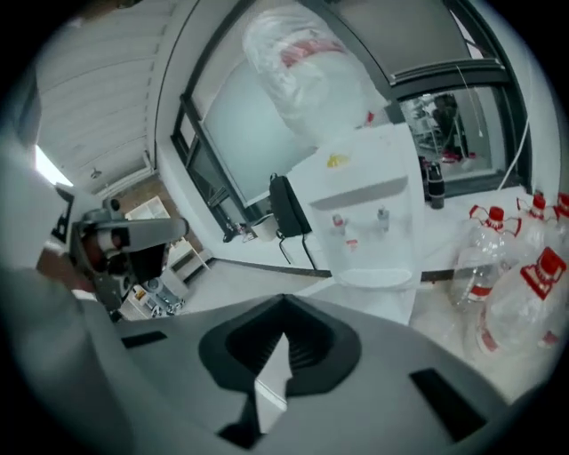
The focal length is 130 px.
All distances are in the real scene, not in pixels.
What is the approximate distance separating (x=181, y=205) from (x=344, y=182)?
2.924m

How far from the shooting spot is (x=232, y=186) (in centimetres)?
153.9

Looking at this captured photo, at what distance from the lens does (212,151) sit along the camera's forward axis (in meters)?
1.381

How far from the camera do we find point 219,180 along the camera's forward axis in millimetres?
1650

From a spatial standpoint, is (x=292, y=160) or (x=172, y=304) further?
(x=172, y=304)

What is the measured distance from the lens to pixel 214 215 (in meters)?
2.159

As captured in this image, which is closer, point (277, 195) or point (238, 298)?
point (277, 195)

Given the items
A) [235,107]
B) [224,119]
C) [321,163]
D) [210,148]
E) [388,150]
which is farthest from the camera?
[210,148]

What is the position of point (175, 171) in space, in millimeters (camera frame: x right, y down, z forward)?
(-1830, -941, 1730)

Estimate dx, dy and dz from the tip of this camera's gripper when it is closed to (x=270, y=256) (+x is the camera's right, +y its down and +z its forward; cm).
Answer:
(-15.8, 23.5, 123.5)

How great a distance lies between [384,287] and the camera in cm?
33.9

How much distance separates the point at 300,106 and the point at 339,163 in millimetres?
174

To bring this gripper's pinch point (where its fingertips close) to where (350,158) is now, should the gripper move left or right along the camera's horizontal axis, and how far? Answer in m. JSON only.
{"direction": "right", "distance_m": 0.136}

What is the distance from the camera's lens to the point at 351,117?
23.4cm

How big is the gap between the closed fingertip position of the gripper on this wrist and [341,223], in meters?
0.270

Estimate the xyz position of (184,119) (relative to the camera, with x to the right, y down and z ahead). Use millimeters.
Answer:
(-1544, -1641, 1385)

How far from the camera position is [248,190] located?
1496mm

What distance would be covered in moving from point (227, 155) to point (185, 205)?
55.18 inches

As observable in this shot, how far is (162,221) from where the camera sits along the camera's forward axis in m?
0.115

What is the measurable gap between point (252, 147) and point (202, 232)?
1.903 m

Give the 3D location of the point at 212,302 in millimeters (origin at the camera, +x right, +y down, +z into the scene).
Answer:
(-927, 934, 1429)

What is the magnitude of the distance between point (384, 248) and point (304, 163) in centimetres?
31.9

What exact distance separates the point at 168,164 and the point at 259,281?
2319mm

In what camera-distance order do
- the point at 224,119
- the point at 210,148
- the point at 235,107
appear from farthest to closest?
1. the point at 210,148
2. the point at 224,119
3. the point at 235,107

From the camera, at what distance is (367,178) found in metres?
0.240

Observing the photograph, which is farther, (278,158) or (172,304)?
(172,304)

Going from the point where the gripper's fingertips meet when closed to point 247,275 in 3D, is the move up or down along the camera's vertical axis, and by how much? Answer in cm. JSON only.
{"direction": "down", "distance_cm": 56.9}
